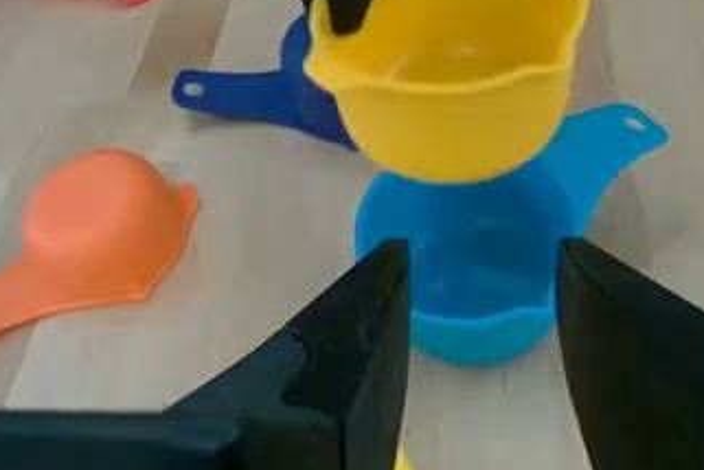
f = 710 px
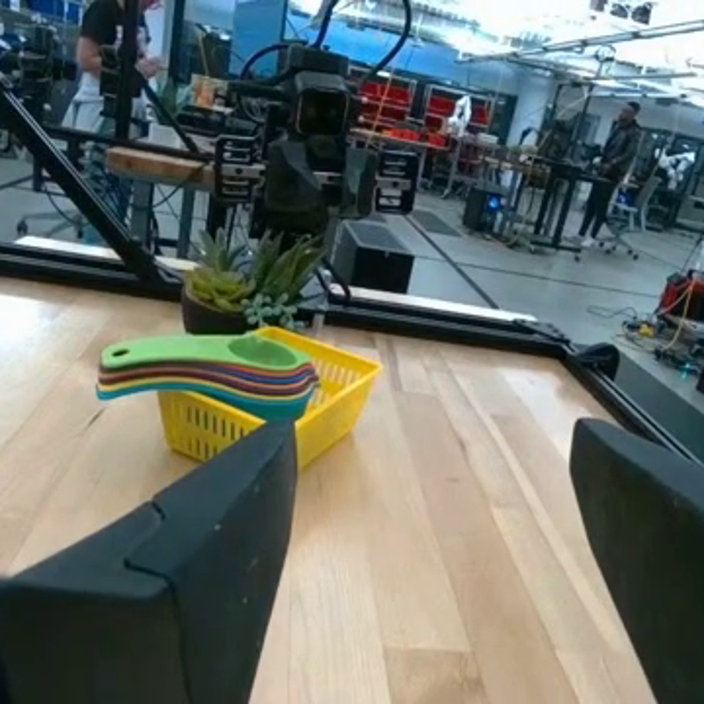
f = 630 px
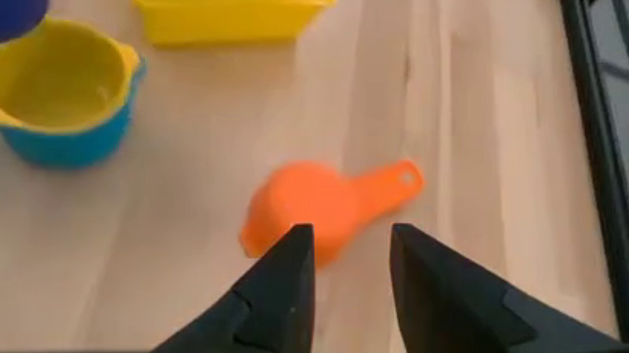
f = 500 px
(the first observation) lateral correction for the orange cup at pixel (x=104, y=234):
Left.
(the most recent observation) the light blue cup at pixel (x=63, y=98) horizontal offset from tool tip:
Left 17.8 centimetres.
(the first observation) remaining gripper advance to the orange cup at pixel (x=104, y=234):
18.4 centimetres.
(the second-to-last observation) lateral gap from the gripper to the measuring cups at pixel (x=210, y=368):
Left 11.9 centimetres.
